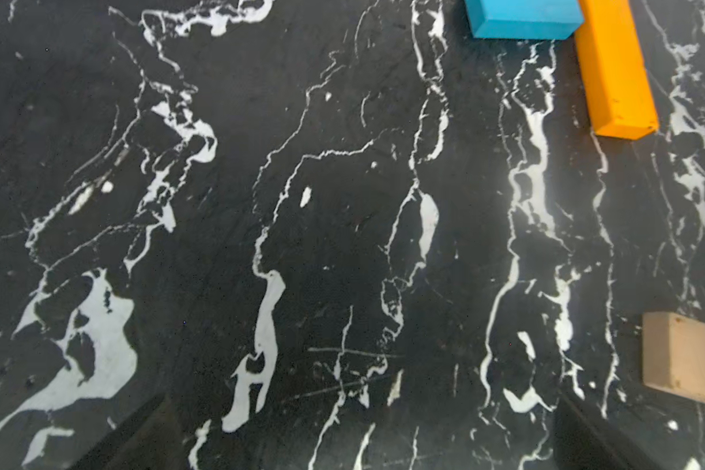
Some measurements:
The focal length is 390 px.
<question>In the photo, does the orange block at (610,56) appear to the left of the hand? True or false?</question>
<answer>false</answer>
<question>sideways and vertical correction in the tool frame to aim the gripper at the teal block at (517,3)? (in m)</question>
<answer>right 0.079, up 0.080</answer>
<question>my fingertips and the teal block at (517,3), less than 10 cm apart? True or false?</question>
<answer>false</answer>
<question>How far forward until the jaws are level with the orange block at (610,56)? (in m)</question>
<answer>0.153</answer>
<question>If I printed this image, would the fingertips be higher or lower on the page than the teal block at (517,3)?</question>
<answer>lower</answer>
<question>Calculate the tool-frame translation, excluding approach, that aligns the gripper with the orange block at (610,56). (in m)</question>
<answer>right 0.130, up 0.057</answer>
